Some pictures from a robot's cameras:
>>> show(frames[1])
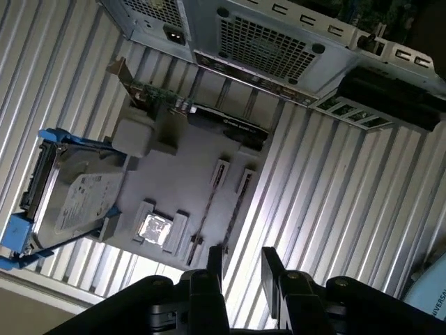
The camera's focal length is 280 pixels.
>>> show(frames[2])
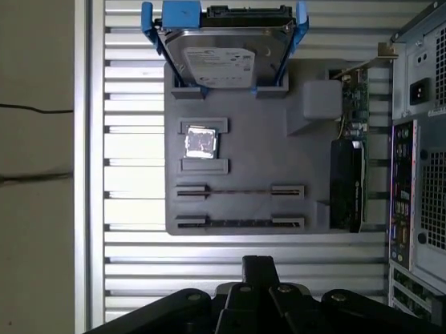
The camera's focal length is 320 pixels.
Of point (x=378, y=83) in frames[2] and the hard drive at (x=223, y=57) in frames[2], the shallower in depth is the hard drive at (x=223, y=57) in frames[2].
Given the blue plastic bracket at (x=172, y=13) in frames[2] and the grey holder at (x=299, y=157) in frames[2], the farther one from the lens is the grey holder.
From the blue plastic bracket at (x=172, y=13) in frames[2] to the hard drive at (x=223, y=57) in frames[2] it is 2.4in.
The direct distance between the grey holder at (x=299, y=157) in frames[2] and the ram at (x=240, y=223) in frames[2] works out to 4.1in.
